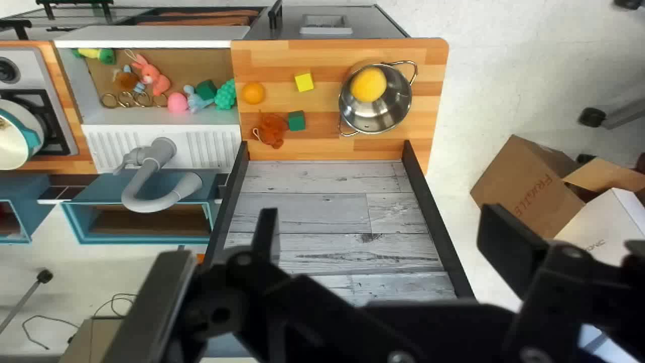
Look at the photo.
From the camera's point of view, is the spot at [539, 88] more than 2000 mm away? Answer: No.
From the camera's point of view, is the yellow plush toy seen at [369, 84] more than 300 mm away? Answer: Yes.
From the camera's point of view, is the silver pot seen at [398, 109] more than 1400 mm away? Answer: No.
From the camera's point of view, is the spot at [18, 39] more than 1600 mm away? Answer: No.
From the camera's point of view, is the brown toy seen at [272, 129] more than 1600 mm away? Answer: No.
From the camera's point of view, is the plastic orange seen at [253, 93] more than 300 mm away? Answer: Yes.
